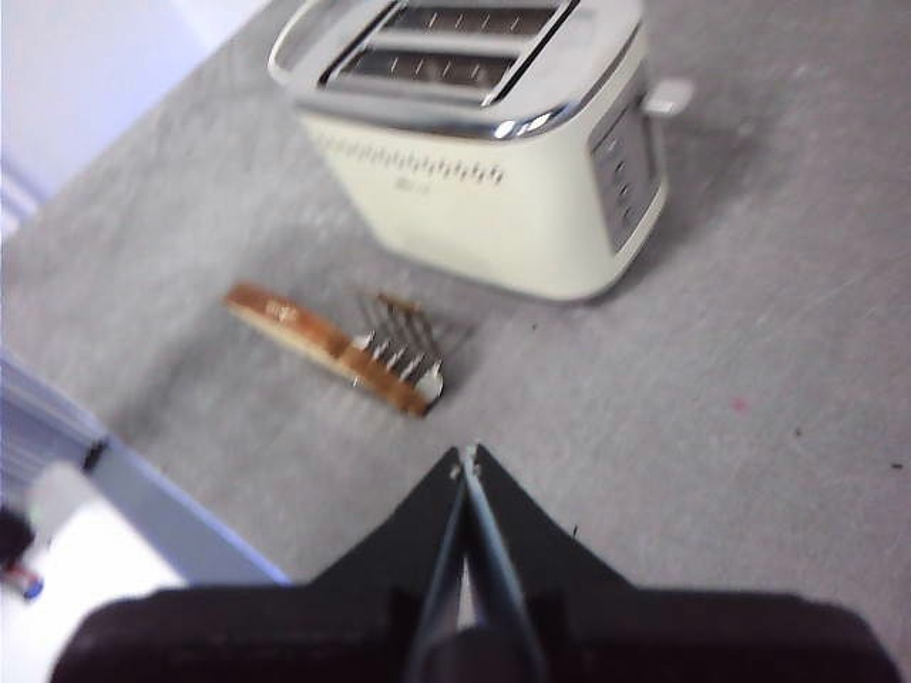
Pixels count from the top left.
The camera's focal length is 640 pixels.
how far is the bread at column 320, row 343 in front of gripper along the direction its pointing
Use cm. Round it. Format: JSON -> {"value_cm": 26}
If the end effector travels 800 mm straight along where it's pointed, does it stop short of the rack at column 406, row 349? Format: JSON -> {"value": false}
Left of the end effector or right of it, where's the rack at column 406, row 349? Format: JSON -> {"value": "left"}
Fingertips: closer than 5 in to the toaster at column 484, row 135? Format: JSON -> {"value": false}
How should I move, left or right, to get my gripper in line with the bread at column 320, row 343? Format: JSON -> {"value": "left"}
